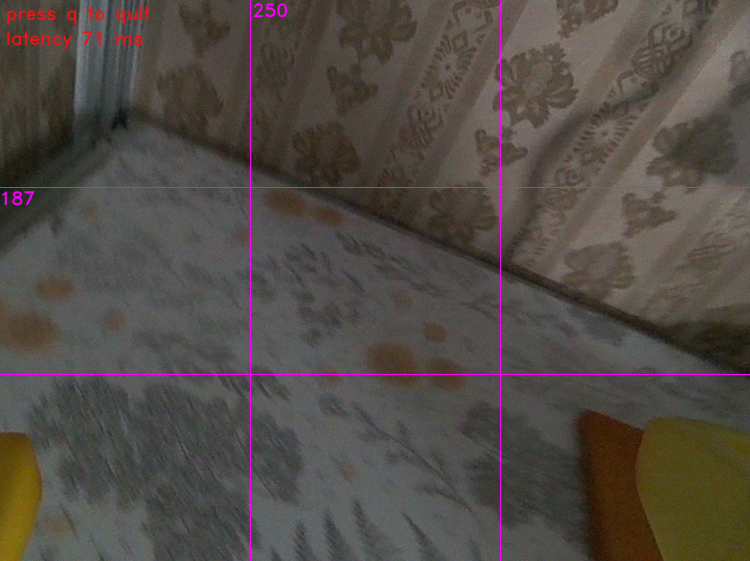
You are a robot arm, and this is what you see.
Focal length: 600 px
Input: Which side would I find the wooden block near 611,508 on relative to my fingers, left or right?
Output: Pretty sure it's right.
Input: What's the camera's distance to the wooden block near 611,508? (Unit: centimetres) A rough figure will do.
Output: Somewhere near 38 cm.
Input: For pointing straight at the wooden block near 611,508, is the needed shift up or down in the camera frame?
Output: Direction: down.
